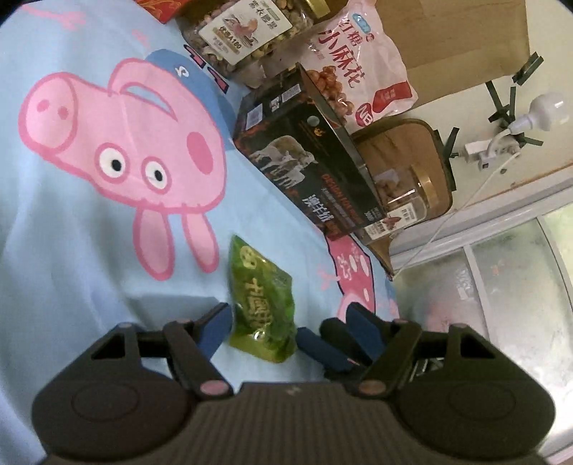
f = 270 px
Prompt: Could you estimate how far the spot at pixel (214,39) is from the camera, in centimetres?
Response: 21.7 centimetres

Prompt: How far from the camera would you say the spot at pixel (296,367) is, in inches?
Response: 7.7 inches

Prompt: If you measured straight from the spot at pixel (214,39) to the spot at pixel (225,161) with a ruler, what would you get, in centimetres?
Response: 16.0 centimetres

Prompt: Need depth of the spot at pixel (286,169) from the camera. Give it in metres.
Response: 0.254 metres

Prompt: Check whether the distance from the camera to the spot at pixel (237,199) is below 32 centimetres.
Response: Yes

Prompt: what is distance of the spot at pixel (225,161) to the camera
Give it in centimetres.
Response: 20.6 centimetres

